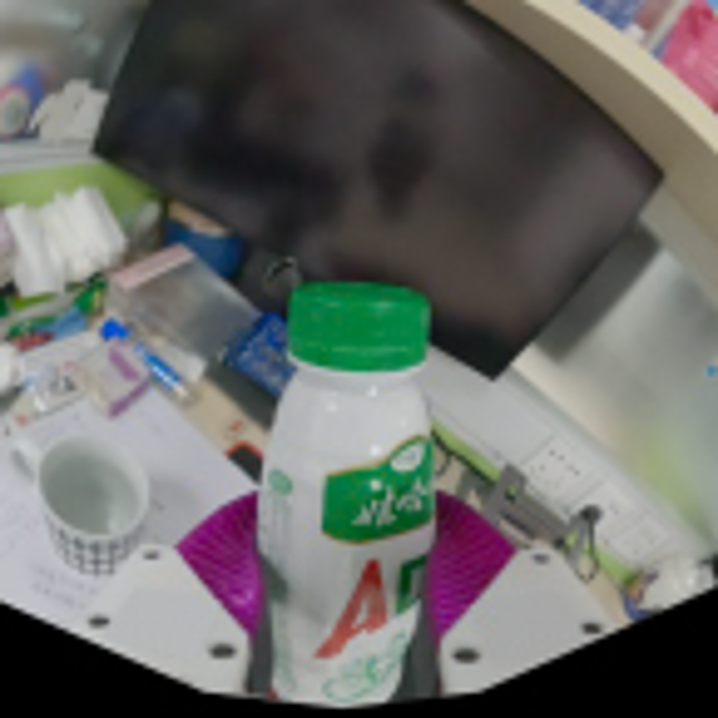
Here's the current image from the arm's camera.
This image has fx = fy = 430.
Of the surface at <160, 200> and the white cup at <91, 507>, nearest the camera position is the white cup at <91, 507>.
Of the white plastic bottle at <359, 507> and the white desk at <160, 433>, nearest the camera position is the white plastic bottle.
Of the surface at <641, 190> and the surface at <438, 611>, nearest the camera position is the surface at <438, 611>.
Of the surface at <462, 279> and the dark monitor at <359, 160>, nearest the camera position is the dark monitor at <359, 160>.
Of the surface at <240, 220> and the surface at <324, 116>, nearest the camera position is the surface at <324, 116>.
Looking through the camera, the surface at <562, 349> is about 52.4 cm away.
The distance of the surface at <462, 279> from the surface at <438, 611> is about 39.3 cm.
The Euclidean distance from the white desk at <160, 433> to the white plastic bottle at <359, 507> measures 34.8 cm.
